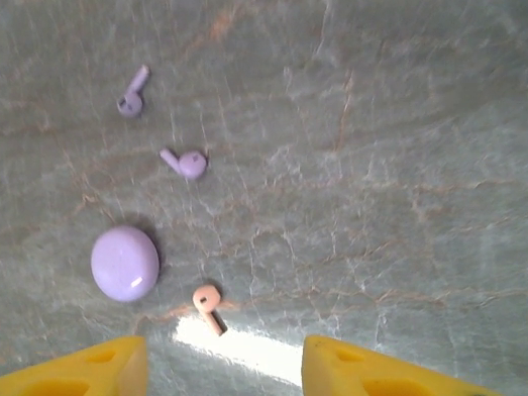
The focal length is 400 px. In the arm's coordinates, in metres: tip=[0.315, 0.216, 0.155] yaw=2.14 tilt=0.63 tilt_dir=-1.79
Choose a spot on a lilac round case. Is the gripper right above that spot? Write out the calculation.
Lilac round case: pixel (125, 262)
Where the gripper would land: (337, 264)
Gap right in the picture ≈ -0.127 m
Gap up in the picture ≈ -0.005 m
Picture right, in the arm's axes = (cos(yaw), sin(yaw)) = (cos(2.14), sin(2.14)) = (-0.539, 0.842)
Picture up, in the arm's axes = (-sin(yaw), cos(yaw)) = (-0.842, -0.539)
Move = gap right * picture right + gap up * picture up = -0.127 * (-0.539, 0.842) + (-0.005) * (-0.842, -0.539) = (0.073, -0.104) m
Goal = tip + move = (0.315, 0.216) + (0.073, -0.104) = (0.388, 0.112) m
Length of the move = sqrt(0.073^2 + (-0.104)^2) = 0.127 m
Lined up (within 0.02 m)? 0.127 >= 0.02, so no
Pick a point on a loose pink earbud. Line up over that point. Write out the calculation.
Loose pink earbud: pixel (208, 307)
Where the gripper would land: (337, 264)
Gap right in the picture ≈ -0.074 m
Gap up in the picture ≈ -0.031 m
Picture right, in the arm's axes = (cos(yaw), sin(yaw)) = (cos(2.14), sin(2.14)) = (-0.539, 0.842)
Picture up, in the arm's axes = (-sin(yaw), cos(yaw)) = (-0.842, -0.539)
Move = gap right * picture right + gap up * picture up = -0.074 * (-0.539, 0.842) + (-0.031) * (-0.842, -0.539) = (0.066, -0.046) m
Goal = tip + move = (0.315, 0.216) + (0.066, -0.046) = (0.381, 0.170) m
Length of the move = sqrt(0.066^2 + (-0.046)^2) = 0.080 m
Lined up before the move (within 0.02 m)? 0.080 >= 0.02, so no
